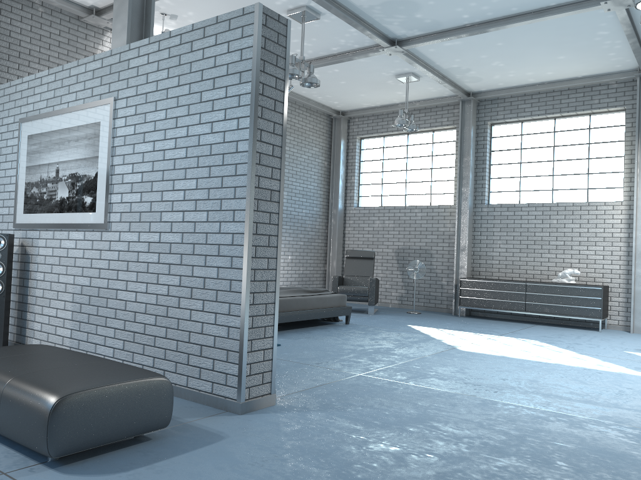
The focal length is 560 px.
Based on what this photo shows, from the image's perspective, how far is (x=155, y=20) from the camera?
737cm

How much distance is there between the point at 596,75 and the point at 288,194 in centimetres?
559

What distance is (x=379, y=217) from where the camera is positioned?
11249 millimetres

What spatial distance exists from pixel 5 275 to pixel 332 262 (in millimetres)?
7517

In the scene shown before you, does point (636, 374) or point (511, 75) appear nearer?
point (636, 374)

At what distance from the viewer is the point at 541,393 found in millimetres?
4187

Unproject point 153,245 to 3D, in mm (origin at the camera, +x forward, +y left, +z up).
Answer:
(3886, 1172, -37)

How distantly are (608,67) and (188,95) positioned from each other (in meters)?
7.23

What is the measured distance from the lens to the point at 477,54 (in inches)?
318

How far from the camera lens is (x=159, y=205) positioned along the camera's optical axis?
3.86m

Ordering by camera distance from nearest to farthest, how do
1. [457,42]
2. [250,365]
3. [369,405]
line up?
[250,365] < [369,405] < [457,42]

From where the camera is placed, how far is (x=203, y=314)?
11.6ft

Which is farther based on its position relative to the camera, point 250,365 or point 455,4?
point 455,4

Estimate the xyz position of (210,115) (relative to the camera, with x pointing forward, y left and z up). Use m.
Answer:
(3.60, 0.71, 0.81)

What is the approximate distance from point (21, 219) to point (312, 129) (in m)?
7.06

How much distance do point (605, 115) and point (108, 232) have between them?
8153mm

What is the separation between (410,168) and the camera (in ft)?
36.4

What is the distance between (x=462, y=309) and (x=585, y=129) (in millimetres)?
3672

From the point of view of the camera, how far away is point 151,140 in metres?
3.95

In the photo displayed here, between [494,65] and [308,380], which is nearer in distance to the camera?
[308,380]

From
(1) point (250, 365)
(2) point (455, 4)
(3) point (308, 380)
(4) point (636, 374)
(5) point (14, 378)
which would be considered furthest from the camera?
(2) point (455, 4)

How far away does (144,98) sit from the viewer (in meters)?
4.02

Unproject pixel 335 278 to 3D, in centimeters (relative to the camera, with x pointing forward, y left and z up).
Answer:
(953, -26, -66)
